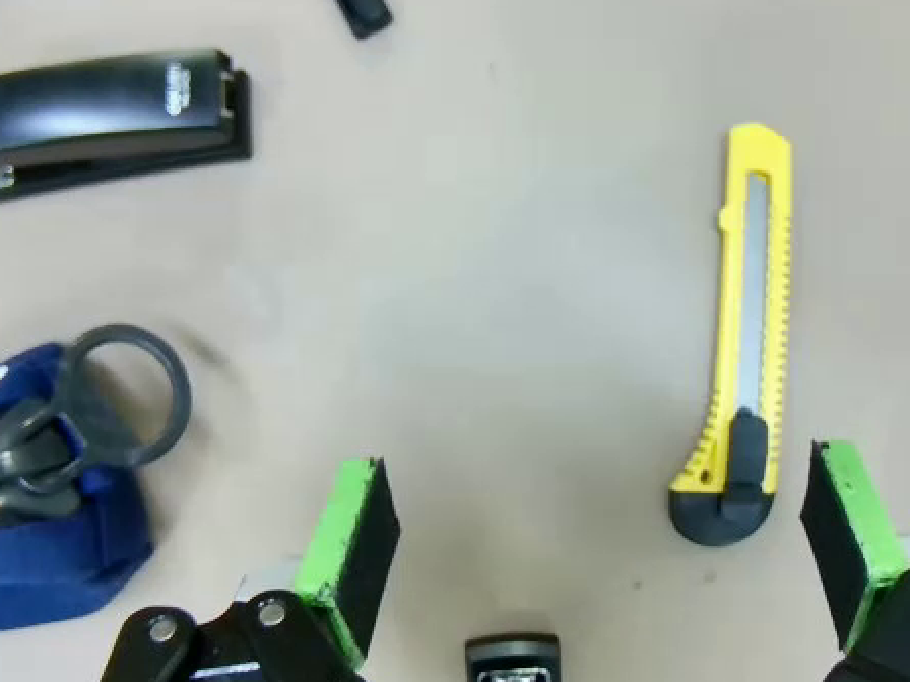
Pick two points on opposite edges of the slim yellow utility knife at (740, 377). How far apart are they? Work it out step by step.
Actual size ≈ 14.7 cm
Edges: (713, 546), (781, 136)
Apparent size = √((781 − 713)² + (546 − 136)²) = 416 px
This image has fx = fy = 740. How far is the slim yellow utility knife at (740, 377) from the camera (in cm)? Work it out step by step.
Distance from the camera = focal length × actual size ÷ apparent size = 740 × 14.7 ÷ 416 = 26.1 cm
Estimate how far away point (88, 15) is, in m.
0.238
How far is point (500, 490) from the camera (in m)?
0.241
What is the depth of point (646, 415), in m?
0.249
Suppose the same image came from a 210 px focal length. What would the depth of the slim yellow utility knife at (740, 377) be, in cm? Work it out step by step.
Distance from the camera = focal length × actual size ÷ apparent size = 210 × 14.7 ÷ 416 = 7.4 cm
